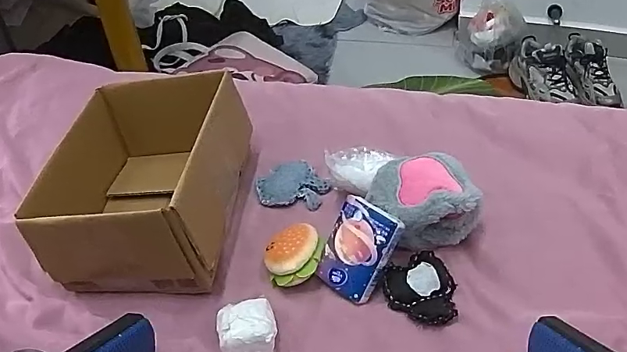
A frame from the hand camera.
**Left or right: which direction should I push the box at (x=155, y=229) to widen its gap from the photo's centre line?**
left

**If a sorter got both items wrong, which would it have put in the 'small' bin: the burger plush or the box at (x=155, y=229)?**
the box

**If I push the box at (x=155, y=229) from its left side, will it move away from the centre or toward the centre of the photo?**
toward the centre

